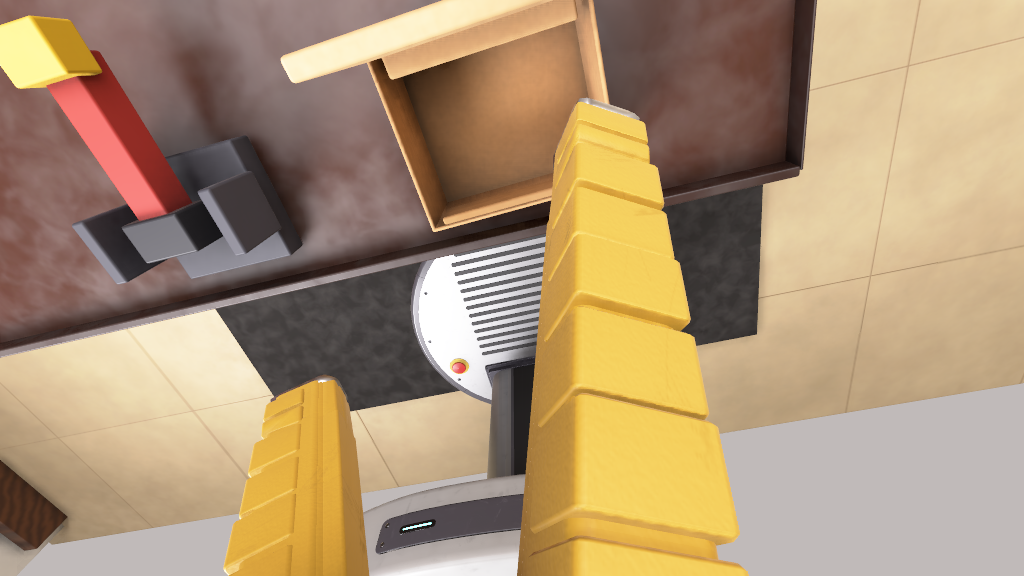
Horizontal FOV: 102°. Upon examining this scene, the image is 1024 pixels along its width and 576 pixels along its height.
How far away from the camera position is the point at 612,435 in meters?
0.042

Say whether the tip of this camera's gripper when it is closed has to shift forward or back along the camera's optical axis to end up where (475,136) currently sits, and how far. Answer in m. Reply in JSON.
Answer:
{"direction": "forward", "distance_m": 0.200}

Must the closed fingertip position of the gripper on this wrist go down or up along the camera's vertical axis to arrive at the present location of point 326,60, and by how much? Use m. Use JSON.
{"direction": "up", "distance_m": 0.108}

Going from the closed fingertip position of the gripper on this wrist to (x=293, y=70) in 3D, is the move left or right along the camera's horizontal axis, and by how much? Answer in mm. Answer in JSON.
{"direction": "left", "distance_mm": 85}

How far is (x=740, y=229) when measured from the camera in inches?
44.25

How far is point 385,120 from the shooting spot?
1.109 ft

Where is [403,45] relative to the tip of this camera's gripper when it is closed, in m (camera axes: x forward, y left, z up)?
(0.020, 0.041, 0.113)

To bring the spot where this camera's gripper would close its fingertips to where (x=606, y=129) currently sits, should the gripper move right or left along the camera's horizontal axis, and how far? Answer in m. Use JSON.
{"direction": "right", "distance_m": 0.020}

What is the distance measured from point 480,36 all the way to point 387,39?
0.368 ft

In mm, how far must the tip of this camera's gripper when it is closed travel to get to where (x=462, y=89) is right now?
256

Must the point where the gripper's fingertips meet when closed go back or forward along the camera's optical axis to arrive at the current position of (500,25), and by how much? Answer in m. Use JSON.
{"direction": "forward", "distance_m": 0.108}

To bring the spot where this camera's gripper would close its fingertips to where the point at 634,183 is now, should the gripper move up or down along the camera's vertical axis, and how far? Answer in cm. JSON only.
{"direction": "up", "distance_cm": 4.0}

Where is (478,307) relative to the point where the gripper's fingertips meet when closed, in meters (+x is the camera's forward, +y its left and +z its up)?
(0.808, 0.076, -0.023)

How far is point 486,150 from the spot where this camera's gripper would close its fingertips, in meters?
0.246

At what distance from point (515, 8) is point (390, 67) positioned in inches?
5.23

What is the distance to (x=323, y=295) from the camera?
1217mm

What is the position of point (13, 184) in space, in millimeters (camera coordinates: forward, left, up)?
(362, 430, 89)

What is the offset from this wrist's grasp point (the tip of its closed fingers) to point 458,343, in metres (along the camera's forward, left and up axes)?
(0.856, 0.127, -0.111)

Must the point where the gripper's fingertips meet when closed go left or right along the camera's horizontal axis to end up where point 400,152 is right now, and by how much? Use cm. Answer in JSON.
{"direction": "left", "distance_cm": 9.3}
